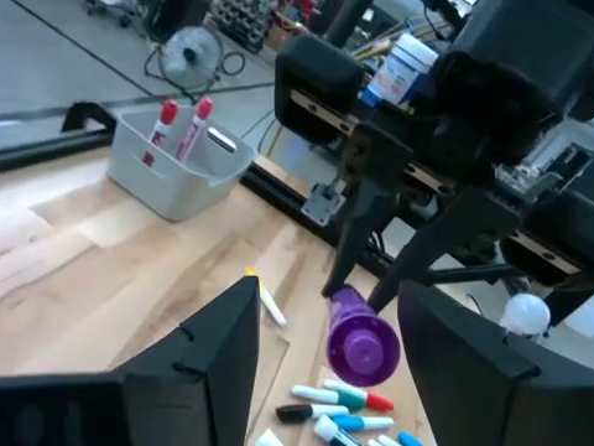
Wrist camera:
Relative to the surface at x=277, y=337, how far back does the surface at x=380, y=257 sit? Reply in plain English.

27.8 centimeters.

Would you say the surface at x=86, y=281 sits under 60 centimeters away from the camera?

Yes.

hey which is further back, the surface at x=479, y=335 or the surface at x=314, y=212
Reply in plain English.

The surface at x=314, y=212, I'd say.

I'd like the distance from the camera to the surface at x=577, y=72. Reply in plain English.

Around 13.8 centimeters.

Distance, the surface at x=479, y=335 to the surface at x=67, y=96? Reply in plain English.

282.2 centimeters

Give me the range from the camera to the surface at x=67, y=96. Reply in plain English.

Around 239.2 centimeters.

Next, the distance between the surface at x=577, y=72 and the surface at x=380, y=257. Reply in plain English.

I'd say 60.7 centimeters.

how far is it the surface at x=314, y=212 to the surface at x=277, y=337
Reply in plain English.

They're about 31.4 centimeters apart.

